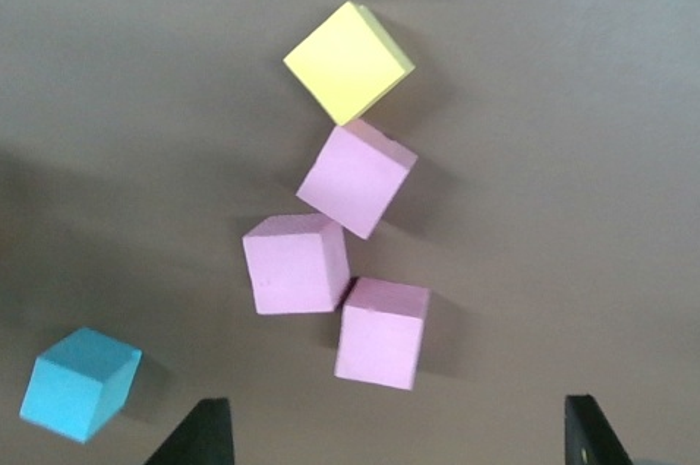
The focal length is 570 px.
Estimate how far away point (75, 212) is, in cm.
48.9
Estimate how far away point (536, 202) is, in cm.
45.1
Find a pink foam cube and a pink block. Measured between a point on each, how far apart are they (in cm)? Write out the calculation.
Pink foam cube: at (382, 312), depth ≈ 42.4 cm
Pink block: at (360, 170), depth ≈ 39.7 cm
Difference across the image ≈ 10.6 cm
Depth difference = 42.4 - 39.7 = 2.7 cm
Total distance = √(difference across the image² + depth difference²) = √(10.6² + 2.7²) = 10.9 cm
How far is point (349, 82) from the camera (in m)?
0.38
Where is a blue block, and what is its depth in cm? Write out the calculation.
Pixel: (84, 377)
Edge pixels: (34, 365), (125, 402)
Apparent span = √((125 - 34)² + (402 - 365)²) = 98 px
Real span ≈ 8.0 cm
Distance = focal length · real span / apparent span = 570 · 8.0 / 98 = 46.5 cm
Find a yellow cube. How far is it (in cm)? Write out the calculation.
Pixel: (350, 63)
Edge pixels: (318, 26), (380, 98)
Apparent span = √((380 - 318)² + (98 - 26)²) = 95 px
Real span ≈ 6.2 cm
Distance = focal length · real span / apparent span = 570 · 6.2 / 95 = 37.2 cm
